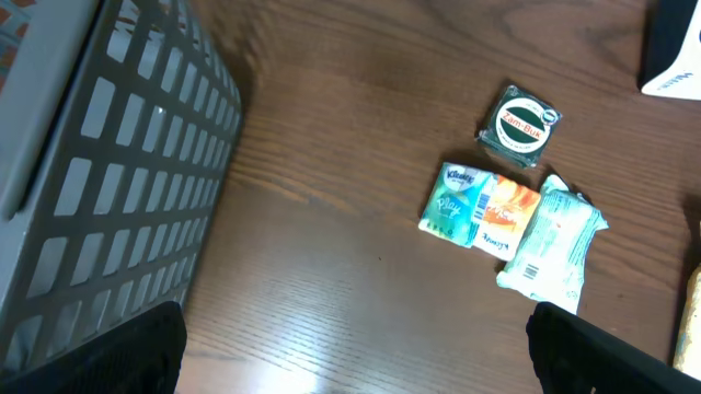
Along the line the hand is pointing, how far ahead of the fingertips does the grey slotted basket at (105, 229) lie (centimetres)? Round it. 9 cm ahead.
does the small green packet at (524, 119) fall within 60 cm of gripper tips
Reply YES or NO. YES
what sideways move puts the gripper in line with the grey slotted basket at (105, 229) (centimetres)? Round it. Should be 13 cm left.
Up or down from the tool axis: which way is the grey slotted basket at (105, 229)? Go down.
